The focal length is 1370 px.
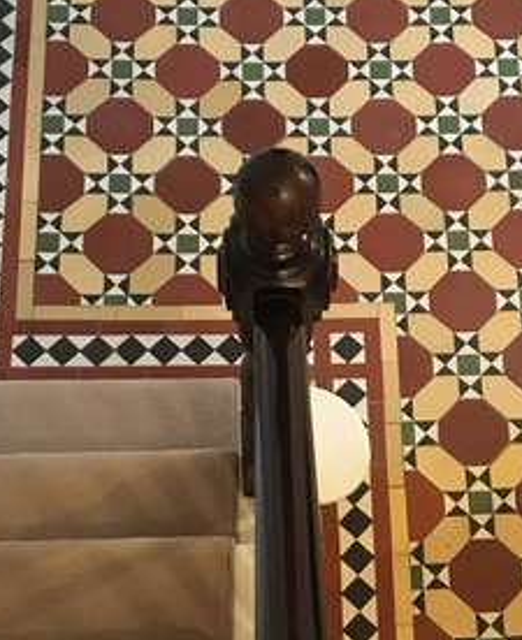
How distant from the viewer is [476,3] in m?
2.82

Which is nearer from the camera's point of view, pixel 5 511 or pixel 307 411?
pixel 307 411

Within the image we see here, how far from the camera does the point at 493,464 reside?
2.38 metres

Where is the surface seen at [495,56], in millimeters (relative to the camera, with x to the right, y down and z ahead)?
(471, -527, 2770)

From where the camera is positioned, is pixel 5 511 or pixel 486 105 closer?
pixel 5 511

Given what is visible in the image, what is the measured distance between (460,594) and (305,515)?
1.30 meters

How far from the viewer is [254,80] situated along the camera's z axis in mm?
2760

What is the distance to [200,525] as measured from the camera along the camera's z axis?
1.99 m

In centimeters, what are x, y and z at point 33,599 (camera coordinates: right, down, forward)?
(-31, 38, 186)

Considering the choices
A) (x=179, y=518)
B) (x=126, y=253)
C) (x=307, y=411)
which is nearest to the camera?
(x=307, y=411)

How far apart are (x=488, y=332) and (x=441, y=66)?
1.95ft

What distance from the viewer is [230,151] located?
269cm

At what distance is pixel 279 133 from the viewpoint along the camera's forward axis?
2.70 meters

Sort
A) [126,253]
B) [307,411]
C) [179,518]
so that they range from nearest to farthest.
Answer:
[307,411]
[179,518]
[126,253]

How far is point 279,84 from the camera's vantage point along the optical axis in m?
2.75

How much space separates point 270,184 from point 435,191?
57.4 inches

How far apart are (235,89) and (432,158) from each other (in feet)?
1.36

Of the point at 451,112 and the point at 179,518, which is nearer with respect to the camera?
the point at 179,518

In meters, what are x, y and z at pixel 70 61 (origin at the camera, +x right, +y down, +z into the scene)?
(-0.37, -0.51, 2.78)

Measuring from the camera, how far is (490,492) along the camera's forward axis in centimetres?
236

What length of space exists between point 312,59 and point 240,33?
6.1 inches

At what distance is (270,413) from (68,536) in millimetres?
983

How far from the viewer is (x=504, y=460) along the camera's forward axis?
2.39 metres
